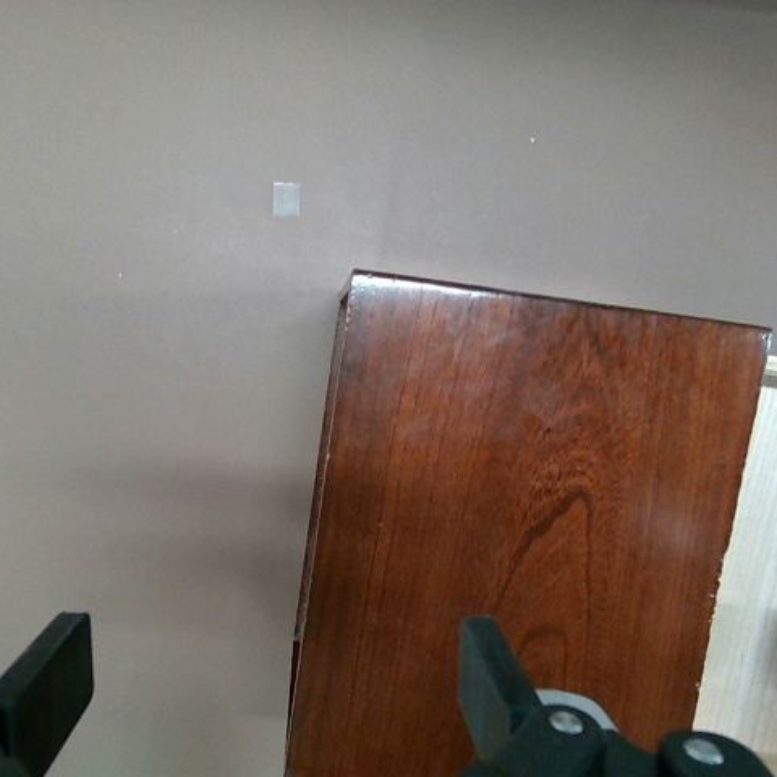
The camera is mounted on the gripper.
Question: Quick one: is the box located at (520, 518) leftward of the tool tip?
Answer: no

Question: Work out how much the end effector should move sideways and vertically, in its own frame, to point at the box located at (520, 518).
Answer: right 137 millimeters, then down 33 millimeters

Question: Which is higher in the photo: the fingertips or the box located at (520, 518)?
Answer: the box located at (520, 518)

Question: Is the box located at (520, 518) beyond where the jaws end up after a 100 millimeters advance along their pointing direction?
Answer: yes

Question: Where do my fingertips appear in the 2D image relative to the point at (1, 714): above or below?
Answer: above

